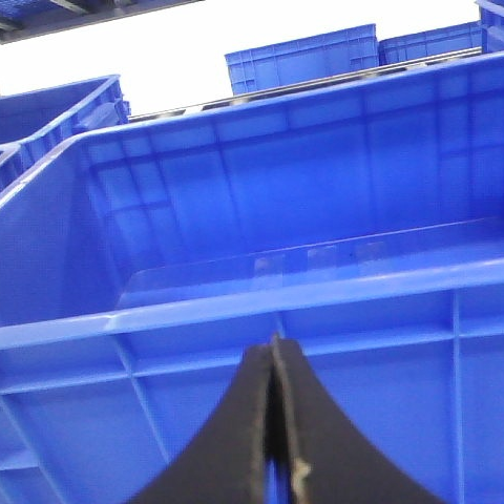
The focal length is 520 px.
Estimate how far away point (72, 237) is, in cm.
46.0
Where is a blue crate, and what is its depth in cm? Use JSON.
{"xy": [343, 51], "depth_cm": 145.0}
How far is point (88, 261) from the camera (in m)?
0.481
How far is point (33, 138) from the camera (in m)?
0.536
